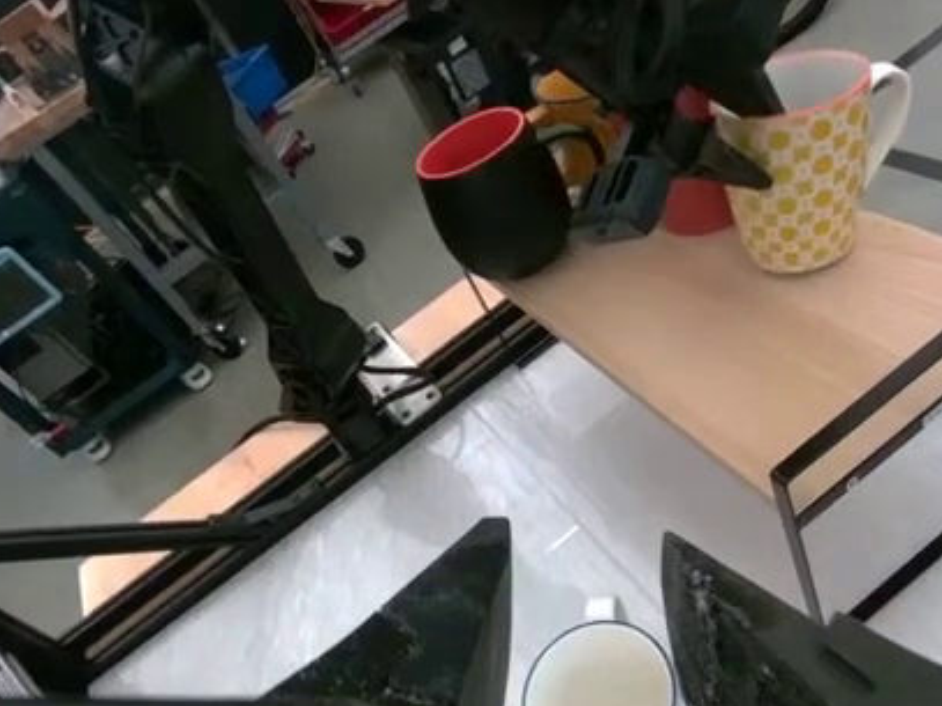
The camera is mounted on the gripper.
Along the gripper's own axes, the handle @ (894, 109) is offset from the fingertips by 211 mm right, 71 mm up and 363 mm forward.
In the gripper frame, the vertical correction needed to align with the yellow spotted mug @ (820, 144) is 52 mm up.
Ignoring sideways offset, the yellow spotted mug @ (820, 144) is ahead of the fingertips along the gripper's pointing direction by 329 mm.
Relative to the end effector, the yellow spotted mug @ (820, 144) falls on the right.
